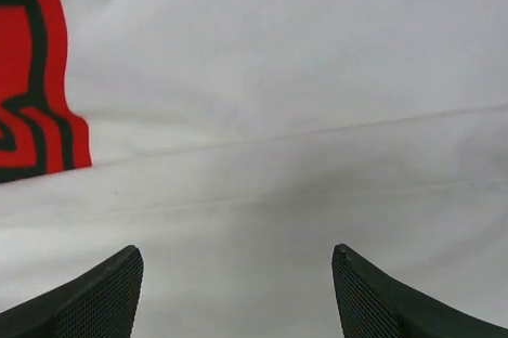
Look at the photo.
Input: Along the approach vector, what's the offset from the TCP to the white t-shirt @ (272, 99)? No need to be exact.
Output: 73 millimeters more.
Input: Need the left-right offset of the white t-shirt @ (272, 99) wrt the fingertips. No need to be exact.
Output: Estimate: 16 millimeters to the right.
